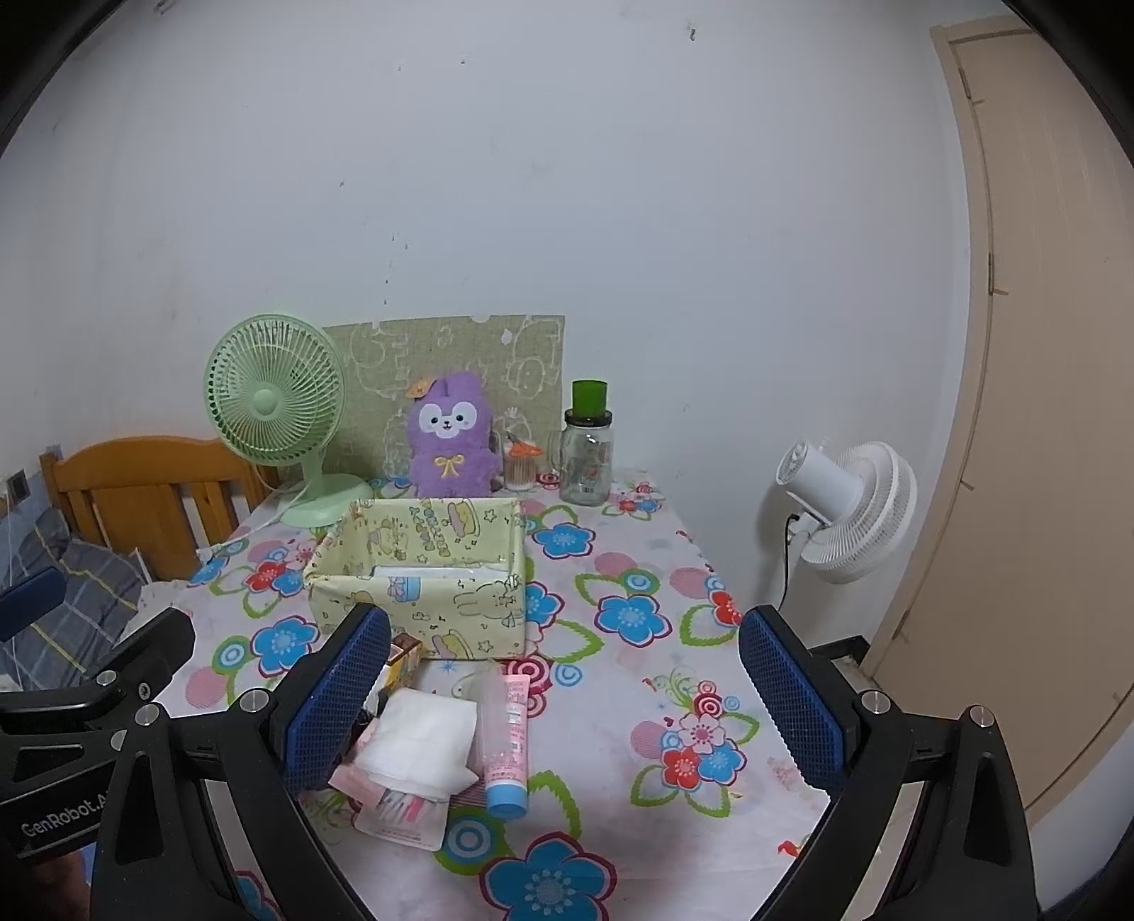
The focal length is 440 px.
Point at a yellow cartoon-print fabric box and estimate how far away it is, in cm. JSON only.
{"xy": [426, 596], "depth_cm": 34.0}
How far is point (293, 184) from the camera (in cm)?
52.2
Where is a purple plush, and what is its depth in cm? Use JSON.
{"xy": [451, 440], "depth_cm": 64.7}
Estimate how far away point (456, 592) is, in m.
0.342
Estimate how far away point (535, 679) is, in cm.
36.8
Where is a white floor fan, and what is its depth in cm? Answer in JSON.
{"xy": [848, 511], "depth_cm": 68.3}
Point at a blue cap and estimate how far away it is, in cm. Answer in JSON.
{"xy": [507, 803], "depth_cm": 23.0}
